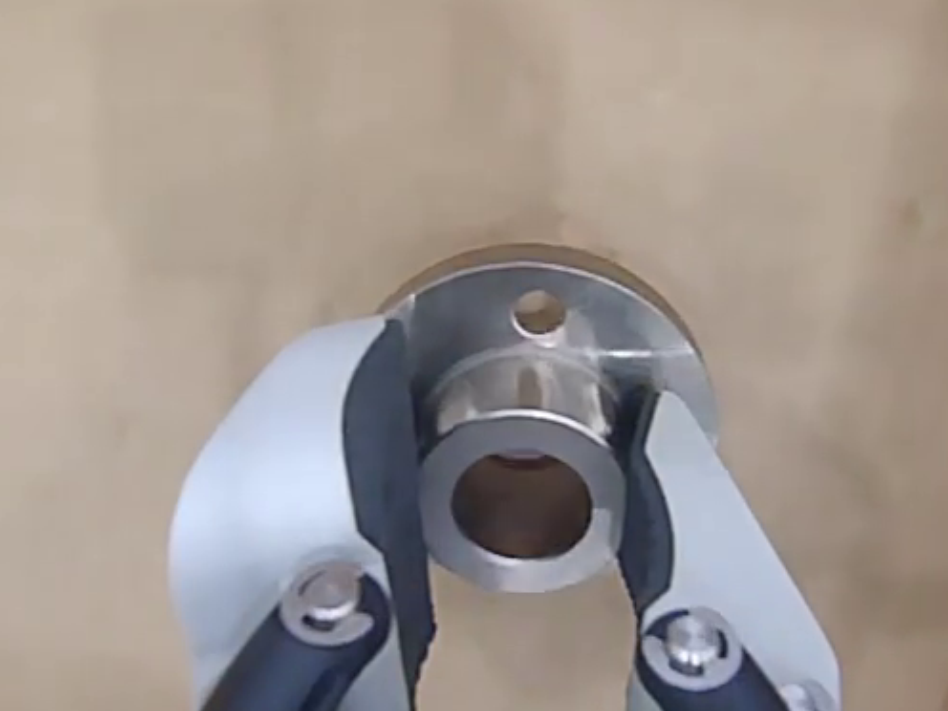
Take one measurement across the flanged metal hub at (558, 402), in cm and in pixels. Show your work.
Real span: about 4.8 cm
Edges: (534, 247), (586, 577)
Span in the image = sqrt((586 - 534)^2 + (577 - 247)^2) = 334 px
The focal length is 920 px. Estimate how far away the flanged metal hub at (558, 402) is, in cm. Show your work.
Depth = focal length * real span / span in the image = 920 * 4.8 / 334 = 13.2 cm
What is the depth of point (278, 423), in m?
0.106
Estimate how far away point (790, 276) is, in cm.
13.7
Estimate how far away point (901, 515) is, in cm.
14.6
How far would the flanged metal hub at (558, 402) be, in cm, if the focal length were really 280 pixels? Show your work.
Depth = focal length * real span / span in the image = 280 * 4.8 / 334 = 4.0 cm
